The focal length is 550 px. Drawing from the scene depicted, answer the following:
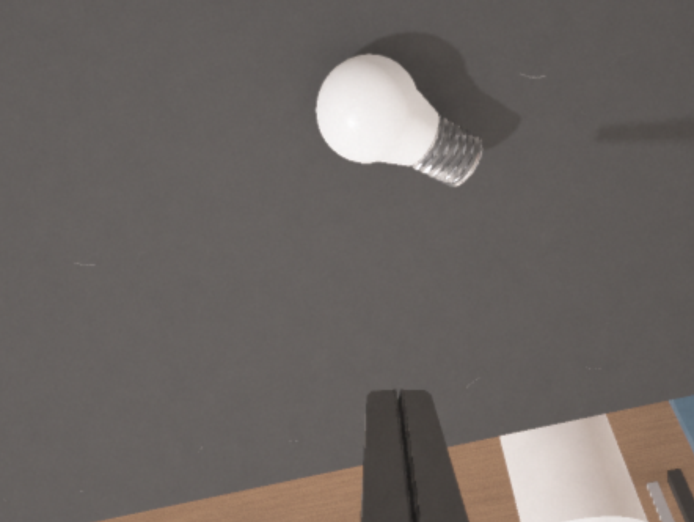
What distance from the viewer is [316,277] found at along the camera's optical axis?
227 mm

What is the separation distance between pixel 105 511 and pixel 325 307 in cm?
29.6

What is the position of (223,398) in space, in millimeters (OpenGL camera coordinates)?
(-67, -75, -291)

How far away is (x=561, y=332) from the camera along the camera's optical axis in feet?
0.859

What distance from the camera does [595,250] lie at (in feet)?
0.734

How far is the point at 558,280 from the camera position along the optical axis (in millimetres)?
235

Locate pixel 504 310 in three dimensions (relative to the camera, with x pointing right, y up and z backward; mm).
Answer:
(70, -22, -248)

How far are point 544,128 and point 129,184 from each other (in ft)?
0.453

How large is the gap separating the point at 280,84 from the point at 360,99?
0.034 meters

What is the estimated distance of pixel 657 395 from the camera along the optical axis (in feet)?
1.009

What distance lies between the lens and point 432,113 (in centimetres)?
15.7

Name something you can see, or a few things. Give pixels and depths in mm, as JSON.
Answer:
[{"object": "bulb", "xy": [391, 121], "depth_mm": 147}]

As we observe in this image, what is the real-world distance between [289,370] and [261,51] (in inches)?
6.40

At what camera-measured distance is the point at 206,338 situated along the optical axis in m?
0.253

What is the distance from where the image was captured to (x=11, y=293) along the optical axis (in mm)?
224
